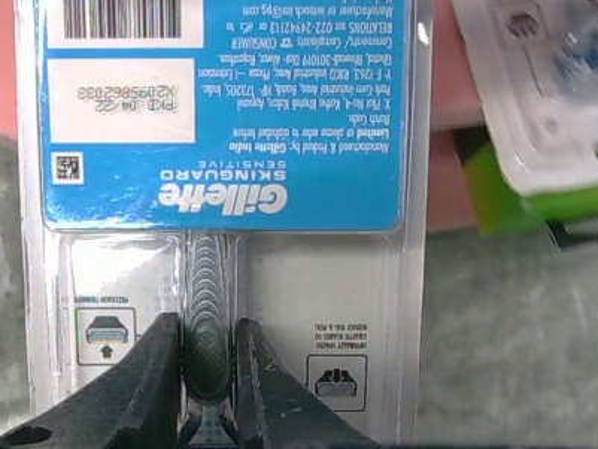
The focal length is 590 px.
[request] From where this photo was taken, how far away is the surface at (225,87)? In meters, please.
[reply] Roughly 0.127 m
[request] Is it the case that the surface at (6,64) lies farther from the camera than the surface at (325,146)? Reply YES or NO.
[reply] YES
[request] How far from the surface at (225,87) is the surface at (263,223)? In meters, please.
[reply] Roughly 0.031 m
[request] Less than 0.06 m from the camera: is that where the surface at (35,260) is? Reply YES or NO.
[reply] NO
